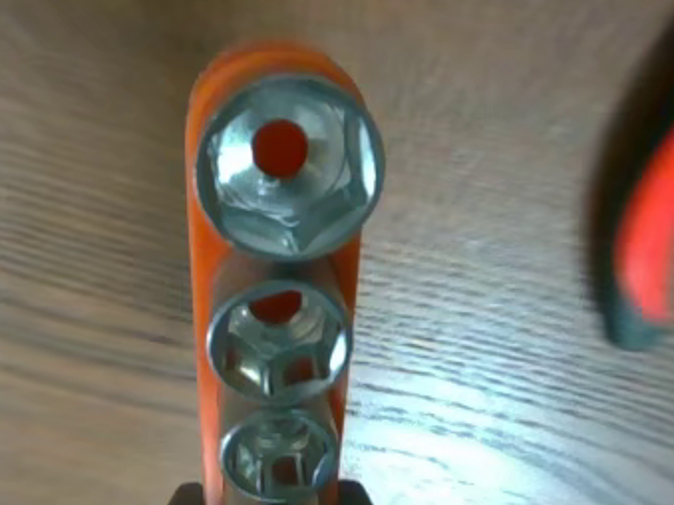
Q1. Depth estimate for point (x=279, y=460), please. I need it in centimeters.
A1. The camera is 7.0 centimeters from point (x=279, y=460).

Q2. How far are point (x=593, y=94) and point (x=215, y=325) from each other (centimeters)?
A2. About 10.3 centimeters, straight-line.

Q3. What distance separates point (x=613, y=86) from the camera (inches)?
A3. 5.3 inches or so.

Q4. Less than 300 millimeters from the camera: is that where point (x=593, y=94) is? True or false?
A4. true

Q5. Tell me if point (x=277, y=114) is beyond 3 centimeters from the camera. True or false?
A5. true

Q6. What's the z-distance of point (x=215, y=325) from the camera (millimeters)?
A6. About 64 millimeters from the camera.

